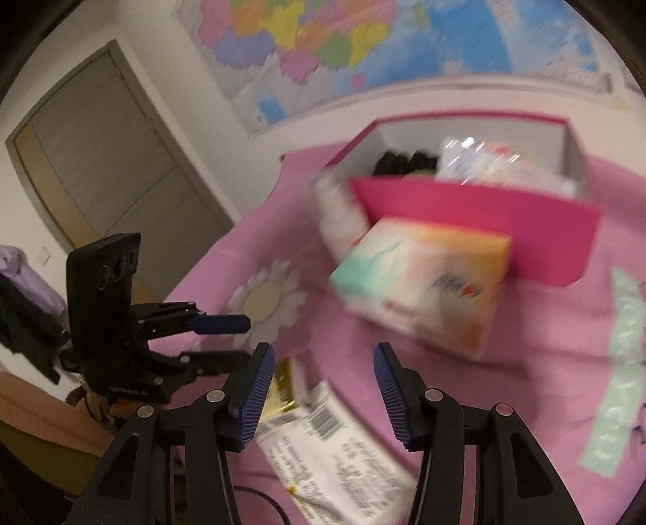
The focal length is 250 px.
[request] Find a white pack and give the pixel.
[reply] (339, 218)
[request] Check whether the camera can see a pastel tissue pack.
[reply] Yep
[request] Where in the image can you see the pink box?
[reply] (477, 214)
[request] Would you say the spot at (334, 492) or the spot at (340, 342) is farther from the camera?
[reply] The spot at (340, 342)
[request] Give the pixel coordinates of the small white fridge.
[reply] I don't see any small white fridge in this image.
